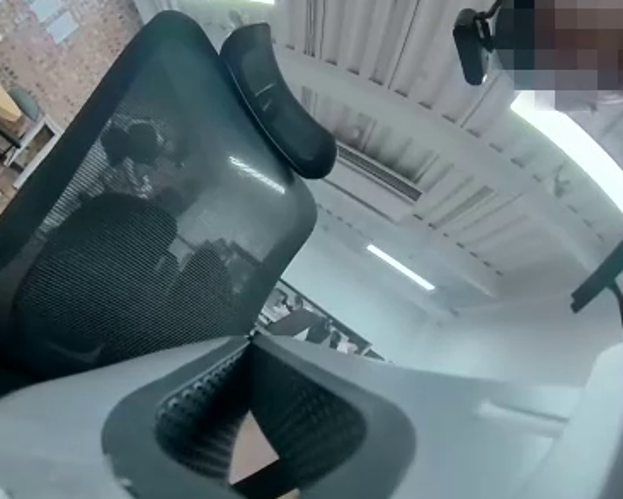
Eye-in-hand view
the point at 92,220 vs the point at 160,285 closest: the point at 92,220
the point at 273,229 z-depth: 49 cm
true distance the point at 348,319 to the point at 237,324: 407 cm
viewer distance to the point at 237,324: 45 cm
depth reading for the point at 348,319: 433 cm
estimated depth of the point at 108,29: 147 cm
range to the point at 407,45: 160 cm
